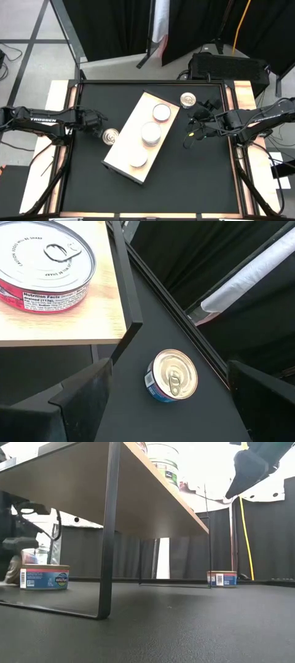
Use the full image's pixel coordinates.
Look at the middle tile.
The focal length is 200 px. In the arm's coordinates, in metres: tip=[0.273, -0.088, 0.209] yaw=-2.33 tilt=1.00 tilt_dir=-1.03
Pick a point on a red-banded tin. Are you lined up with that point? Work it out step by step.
Red-banded tin: at (35, 266)
Where the gripper would land if lowered vertically: (99, 424)
Error right in the picture: about -0.095 m
Error up in the picture: about 0.085 m
Picture right, in the arm's axes = (cos(yaw), sin(yaw)) = (cos(-2.33), sin(-2.33)) = (-0.688, -0.725)
Picture up, in the arm's axes = (-sin(yaw), cos(yaw)) = (0.725, -0.688)
Move = error right * picture right + error up * picture up = -0.095 * (-0.688, -0.725) + 0.085 * (0.725, -0.688) = (0.127, 0.010) m
Goal = tip + move = (0.273, -0.088) + (0.127, 0.010) = (0.400, -0.078) m
Length of the move = sqrt(0.127^2 + 0.010^2) = 0.127 m
Lined up (within 0.02 m)? 0.127 >= 0.02, so no
